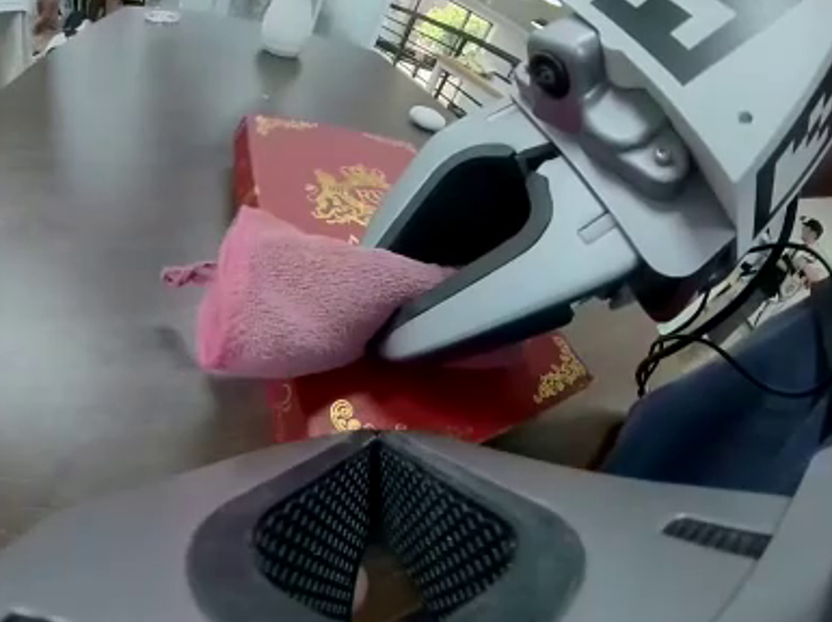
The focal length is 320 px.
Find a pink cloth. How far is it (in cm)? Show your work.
Pixel: (292, 303)
Opposite edges: (274, 377), (319, 235)
Apparent span = √((319 - 274)² + (377 - 235)²) = 149 px
Physical span ≈ 5.7 cm
Depth = focal length · physical span / apparent span = 320 · 5.7 / 149 = 12.2 cm
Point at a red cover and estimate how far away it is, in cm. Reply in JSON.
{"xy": [323, 176], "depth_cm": 22.4}
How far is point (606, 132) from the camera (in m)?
0.101
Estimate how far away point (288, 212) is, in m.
0.186
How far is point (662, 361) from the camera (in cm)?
31.9
